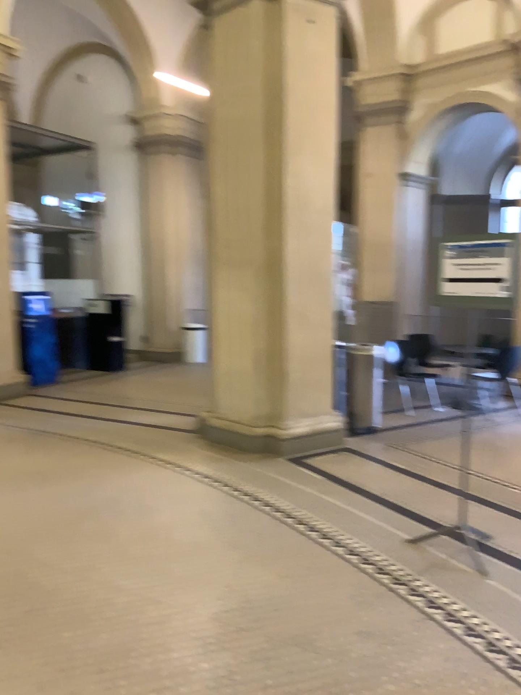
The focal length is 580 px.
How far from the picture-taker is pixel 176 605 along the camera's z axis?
9.17 feet

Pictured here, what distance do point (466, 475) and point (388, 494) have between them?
79 cm

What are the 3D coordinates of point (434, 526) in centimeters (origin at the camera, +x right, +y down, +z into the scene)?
(111, 118, 368)

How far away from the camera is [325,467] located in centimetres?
484

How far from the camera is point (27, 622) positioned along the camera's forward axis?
2.67 meters

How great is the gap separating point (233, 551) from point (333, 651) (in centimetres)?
100

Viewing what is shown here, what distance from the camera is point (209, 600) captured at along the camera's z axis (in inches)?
112

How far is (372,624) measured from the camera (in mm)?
2646

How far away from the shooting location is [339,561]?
10.6 ft

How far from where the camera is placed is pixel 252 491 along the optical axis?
14.1 feet

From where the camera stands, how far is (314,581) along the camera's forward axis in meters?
3.02

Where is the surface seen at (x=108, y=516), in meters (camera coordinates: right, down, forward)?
(-1.00, 1.16, 3.84)

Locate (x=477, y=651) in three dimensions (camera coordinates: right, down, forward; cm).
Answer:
(92, 131, 245)

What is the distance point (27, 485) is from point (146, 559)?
159 cm

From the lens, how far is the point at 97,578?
3.04 metres
